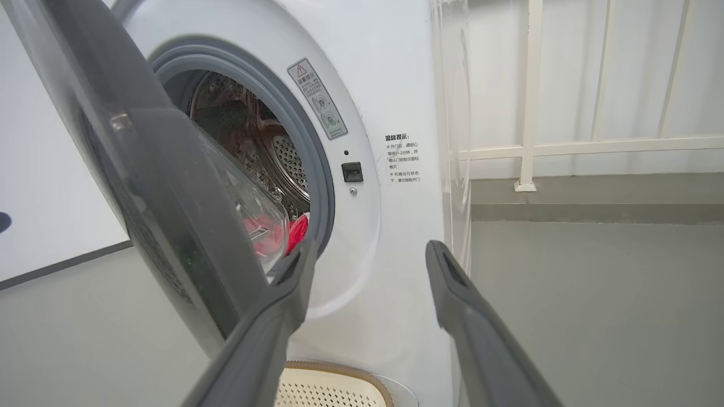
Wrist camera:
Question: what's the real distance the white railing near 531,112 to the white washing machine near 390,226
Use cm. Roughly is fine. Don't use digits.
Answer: One hundred one centimetres

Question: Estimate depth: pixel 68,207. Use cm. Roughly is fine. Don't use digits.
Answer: One hundred forty-six centimetres

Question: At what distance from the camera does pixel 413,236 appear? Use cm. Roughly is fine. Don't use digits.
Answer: Thirty centimetres

